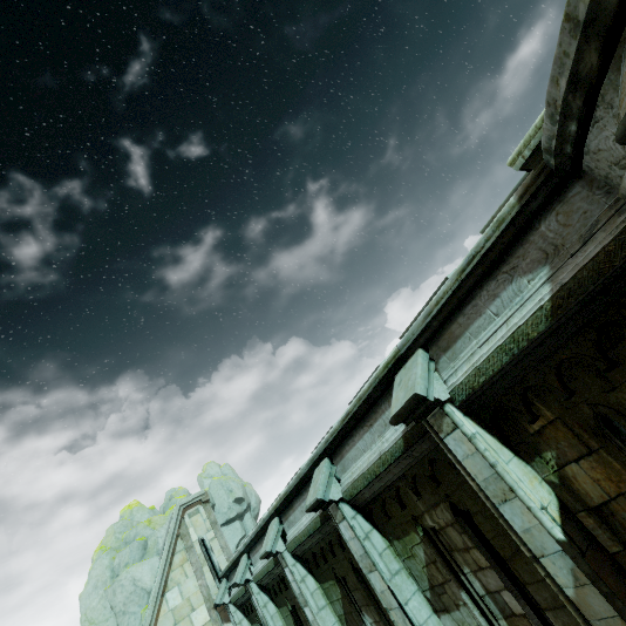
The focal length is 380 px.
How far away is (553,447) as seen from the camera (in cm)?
425

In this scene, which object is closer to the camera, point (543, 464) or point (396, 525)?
point (543, 464)

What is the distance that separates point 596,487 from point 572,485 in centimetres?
24

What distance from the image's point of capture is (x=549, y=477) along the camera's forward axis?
438cm

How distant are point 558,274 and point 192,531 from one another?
58.3 ft

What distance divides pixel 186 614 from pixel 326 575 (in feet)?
30.1

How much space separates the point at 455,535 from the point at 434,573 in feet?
3.50

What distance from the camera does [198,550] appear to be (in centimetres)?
1618

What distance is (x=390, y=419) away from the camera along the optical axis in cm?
502

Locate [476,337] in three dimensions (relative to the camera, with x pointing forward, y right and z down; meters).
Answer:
(4.54, 2.02, 0.29)

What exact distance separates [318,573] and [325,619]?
89 centimetres

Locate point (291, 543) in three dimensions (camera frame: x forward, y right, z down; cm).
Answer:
(947, -50, 560)

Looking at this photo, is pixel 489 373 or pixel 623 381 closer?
pixel 623 381

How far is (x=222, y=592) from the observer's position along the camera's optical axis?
14759 mm

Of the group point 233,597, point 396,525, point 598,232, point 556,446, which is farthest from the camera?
point 233,597

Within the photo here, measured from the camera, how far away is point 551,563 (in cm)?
415

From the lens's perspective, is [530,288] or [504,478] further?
[504,478]

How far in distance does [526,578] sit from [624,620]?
1302 millimetres

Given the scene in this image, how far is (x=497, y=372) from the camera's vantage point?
13.9 feet

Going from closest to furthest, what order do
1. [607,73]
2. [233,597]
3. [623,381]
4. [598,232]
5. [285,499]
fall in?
[607,73]
[598,232]
[623,381]
[285,499]
[233,597]

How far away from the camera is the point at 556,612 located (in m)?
4.68

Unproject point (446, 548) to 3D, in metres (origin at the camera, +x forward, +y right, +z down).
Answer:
(5.92, 2.08, 3.63)

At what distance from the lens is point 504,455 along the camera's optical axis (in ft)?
14.8
